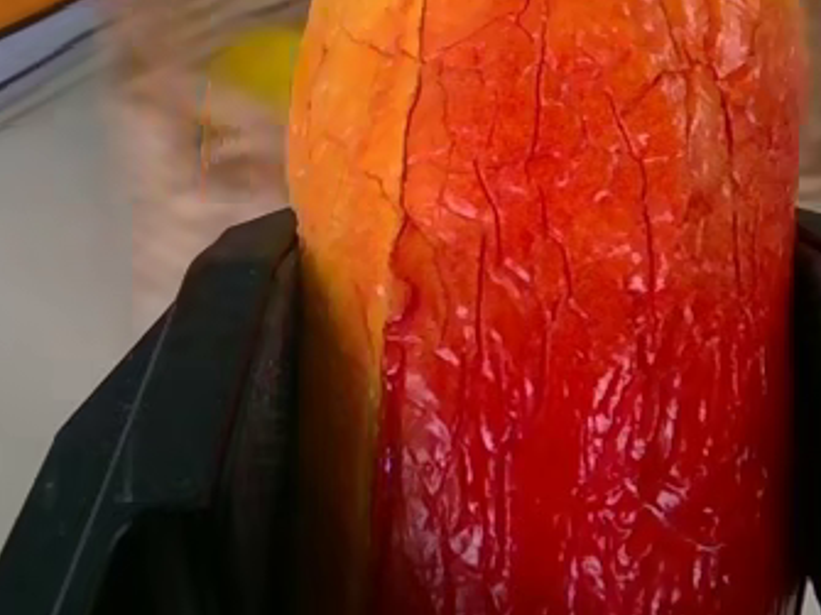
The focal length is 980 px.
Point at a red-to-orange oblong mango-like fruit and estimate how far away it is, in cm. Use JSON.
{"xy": [552, 79], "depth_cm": 7.5}
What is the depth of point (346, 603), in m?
0.07
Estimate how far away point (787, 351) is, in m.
0.08
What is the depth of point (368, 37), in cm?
8.2
